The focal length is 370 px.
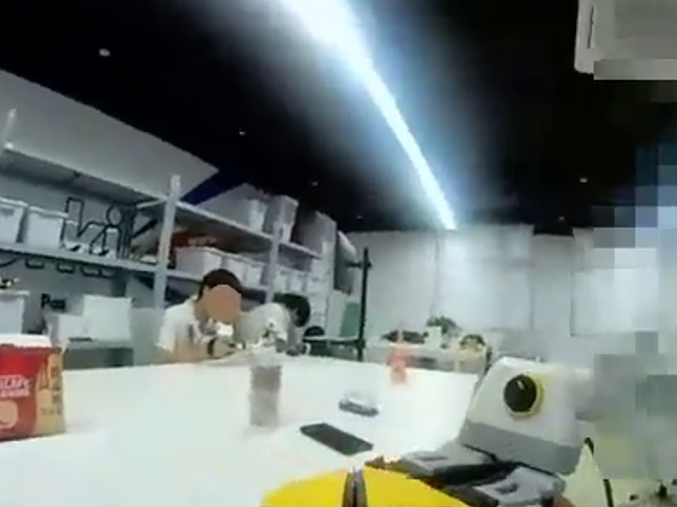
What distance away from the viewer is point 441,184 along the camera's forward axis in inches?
166.88

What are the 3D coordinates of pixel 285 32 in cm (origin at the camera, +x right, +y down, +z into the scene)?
(-35.9, -142.4, 201.8)

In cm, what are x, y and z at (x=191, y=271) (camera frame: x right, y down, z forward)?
(-132.1, 13.4, 311.0)

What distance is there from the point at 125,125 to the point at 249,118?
1.174m

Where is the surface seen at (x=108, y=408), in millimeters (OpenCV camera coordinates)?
(-578, 355, 711)

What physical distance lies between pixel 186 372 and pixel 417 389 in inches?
36.13

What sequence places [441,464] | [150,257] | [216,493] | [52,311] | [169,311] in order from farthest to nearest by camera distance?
1. [150,257]
2. [52,311]
3. [169,311]
4. [216,493]
5. [441,464]

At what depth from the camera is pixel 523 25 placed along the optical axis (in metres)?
1.626

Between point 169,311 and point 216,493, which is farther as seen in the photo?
point 169,311

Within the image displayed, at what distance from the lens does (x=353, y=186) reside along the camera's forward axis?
179.65 inches

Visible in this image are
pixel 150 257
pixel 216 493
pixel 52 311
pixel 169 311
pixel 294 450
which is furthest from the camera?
pixel 150 257

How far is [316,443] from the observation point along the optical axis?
27.02 inches

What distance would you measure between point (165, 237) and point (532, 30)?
284.6cm

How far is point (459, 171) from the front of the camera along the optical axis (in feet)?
12.432

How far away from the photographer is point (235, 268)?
3.460 m

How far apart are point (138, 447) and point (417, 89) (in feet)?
8.908

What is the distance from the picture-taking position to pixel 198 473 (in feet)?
1.583

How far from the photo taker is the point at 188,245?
352.3 centimetres

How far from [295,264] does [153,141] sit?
2.633 meters

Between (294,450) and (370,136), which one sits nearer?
(294,450)

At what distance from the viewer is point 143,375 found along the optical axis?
1.151 m

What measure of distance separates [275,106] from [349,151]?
103.1 centimetres

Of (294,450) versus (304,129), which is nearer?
(294,450)
